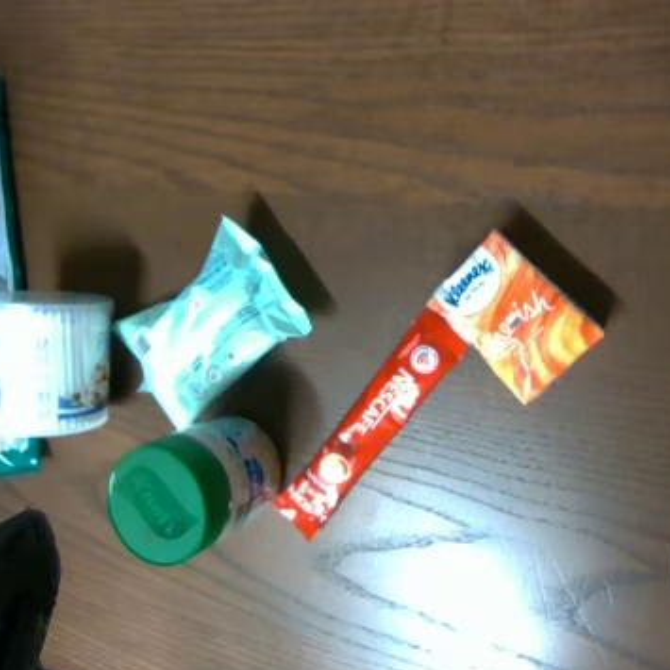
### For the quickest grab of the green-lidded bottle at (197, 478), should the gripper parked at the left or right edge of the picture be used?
left

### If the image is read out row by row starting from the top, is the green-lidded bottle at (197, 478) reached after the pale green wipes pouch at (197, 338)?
yes

